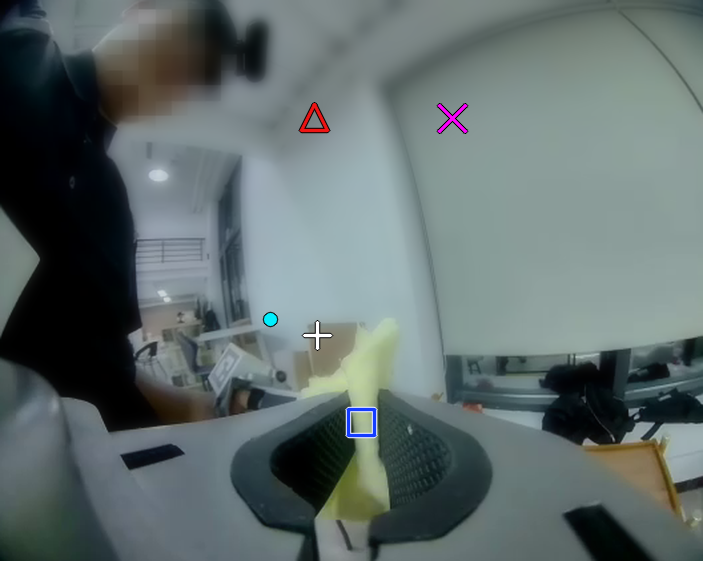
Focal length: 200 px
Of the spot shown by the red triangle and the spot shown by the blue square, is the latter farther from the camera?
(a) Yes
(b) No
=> (b) No
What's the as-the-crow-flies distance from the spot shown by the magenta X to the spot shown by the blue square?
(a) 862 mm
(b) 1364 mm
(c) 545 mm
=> (b) 1364 mm
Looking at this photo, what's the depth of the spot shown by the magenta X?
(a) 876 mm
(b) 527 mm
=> (a) 876 mm
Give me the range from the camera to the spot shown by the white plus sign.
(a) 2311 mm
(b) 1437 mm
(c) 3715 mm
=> (b) 1437 mm
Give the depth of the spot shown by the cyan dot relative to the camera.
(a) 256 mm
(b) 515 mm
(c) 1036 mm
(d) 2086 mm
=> (d) 2086 mm
